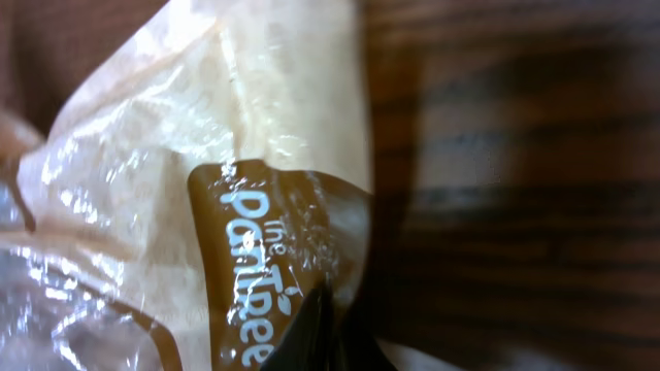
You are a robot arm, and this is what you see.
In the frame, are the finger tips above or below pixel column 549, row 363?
above
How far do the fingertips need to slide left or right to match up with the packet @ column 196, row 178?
42 millimetres left
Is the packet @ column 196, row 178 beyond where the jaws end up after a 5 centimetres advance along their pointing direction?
no
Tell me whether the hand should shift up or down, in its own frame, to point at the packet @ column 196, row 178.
up
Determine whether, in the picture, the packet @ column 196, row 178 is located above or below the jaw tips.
above
